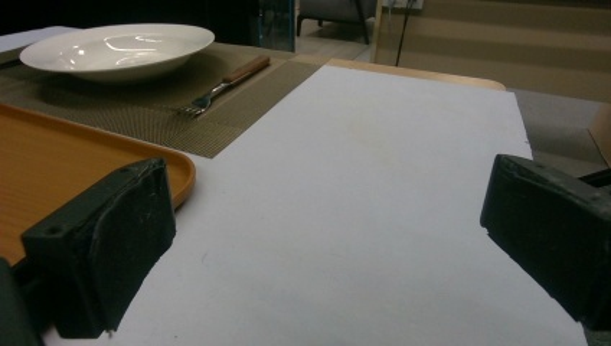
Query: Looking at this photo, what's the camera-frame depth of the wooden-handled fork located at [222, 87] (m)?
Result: ~0.352 m.
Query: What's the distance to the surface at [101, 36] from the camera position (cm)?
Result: ~43.4 cm.
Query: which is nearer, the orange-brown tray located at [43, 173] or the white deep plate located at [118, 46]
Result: The orange-brown tray.
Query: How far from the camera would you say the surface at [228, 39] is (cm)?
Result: ~149.5 cm.
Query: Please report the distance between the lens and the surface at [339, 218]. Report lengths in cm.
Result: ~19.3 cm.
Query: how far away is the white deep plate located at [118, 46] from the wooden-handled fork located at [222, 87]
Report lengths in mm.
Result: ~206 mm.
